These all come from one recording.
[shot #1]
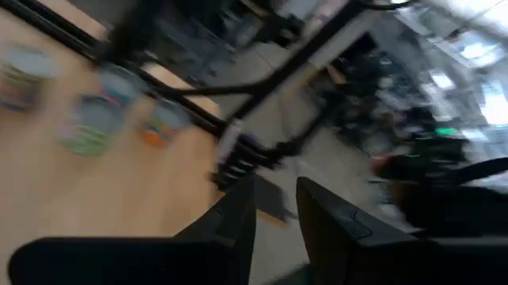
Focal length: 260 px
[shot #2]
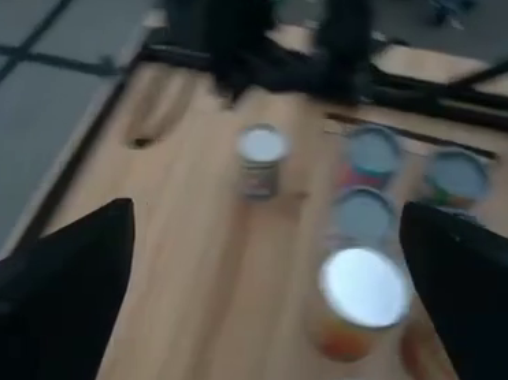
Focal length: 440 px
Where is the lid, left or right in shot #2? right
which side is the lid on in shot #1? left
